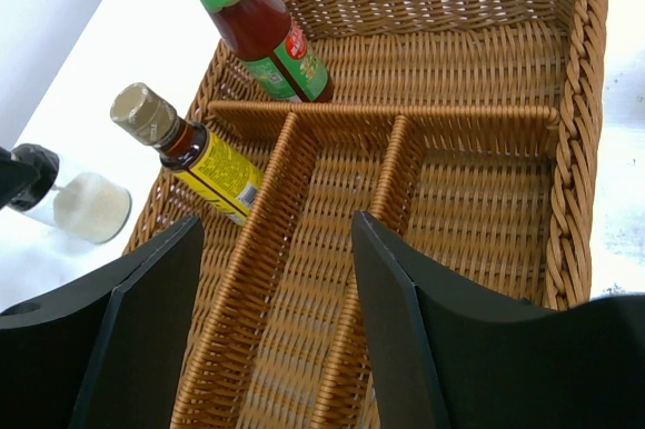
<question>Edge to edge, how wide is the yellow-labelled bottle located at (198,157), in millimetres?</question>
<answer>35 millimetres</answer>
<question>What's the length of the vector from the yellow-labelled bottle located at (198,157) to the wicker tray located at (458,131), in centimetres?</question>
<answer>16.4 centimetres</answer>
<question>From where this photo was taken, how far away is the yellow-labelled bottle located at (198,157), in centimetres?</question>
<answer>27.4 centimetres</answer>
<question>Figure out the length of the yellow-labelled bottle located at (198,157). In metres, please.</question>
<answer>0.116 metres</answer>
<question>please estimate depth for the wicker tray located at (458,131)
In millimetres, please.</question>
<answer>273 millimetres</answer>
